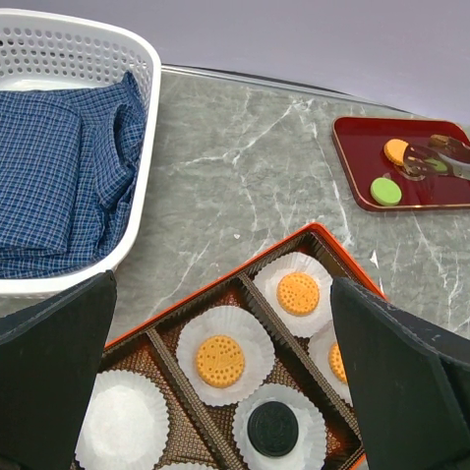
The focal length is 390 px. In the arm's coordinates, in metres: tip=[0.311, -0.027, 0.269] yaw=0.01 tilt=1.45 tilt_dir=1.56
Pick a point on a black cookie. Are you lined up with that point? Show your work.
Black cookie: at (272, 423)
Where the gripper would land if lowered vertically: (179, 392)
Gap right in the picture ~ 0.089 m
Gap up in the picture ~ -0.018 m
Picture right, in the arm's axes = (cos(yaw), sin(yaw)) = (cos(0.01), sin(0.01)) = (1.000, 0.010)
Picture up, in the arm's axes = (-sin(yaw), cos(yaw)) = (-0.010, 1.000)
Move = gap right * picture right + gap up * picture up = 0.089 * (1.000, 0.010) + (-0.018) * (-0.010, 1.000) = (0.089, -0.017) m
New position = tip + move = (0.311, -0.027) + (0.089, -0.017) = (0.400, -0.044) m
Length of the move = sqrt(0.089**2 + (-0.017)**2) = 0.091 m
Lined up (within 0.02 m)? 0.091 >= 0.02, so no
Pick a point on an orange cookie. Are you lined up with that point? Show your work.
Orange cookie: at (220, 363)
Where the gripper would land if lowered vertically: (179, 392)
Gap right in the picture ~ 0.038 m
Gap up in the picture ~ 0.033 m
Picture right, in the arm's axes = (cos(yaw), sin(yaw)) = (cos(0.01), sin(0.01)) = (1.000, 0.010)
Picture up, in the arm's axes = (-sin(yaw), cos(yaw)) = (-0.010, 1.000)
Move = gap right * picture right + gap up * picture up = 0.038 * (1.000, 0.010) + 0.033 * (-0.010, 1.000) = (0.038, 0.033) m
New position = tip + move = (0.311, -0.027) + (0.038, 0.033) = (0.349, 0.006) m
Length of the move = sqrt(0.038**2 + 0.033**2) = 0.050 m
Lined up (within 0.02 m)? 0.050 >= 0.02, so no
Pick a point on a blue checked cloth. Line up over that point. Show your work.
Blue checked cloth: at (32, 171)
Where the gripper would land if lowered vertically: (179, 392)
Gap right in the picture ~ -0.172 m
Gap up in the picture ~ 0.201 m
Picture right, in the arm's axes = (cos(yaw), sin(yaw)) = (cos(0.01), sin(0.01)) = (1.000, 0.010)
Picture up, in the arm's axes = (-sin(yaw), cos(yaw)) = (-0.010, 1.000)
Move = gap right * picture right + gap up * picture up = -0.172 * (1.000, 0.010) + 0.201 * (-0.010, 1.000) = (-0.174, 0.199) m
New position = tip + move = (0.311, -0.027) + (-0.174, 0.199) = (0.137, 0.172) m
Length of the move = sqrt((-0.174)**2 + 0.199**2) = 0.264 m
Already lined up (within 0.02 m)? 0.264 >= 0.02, so no
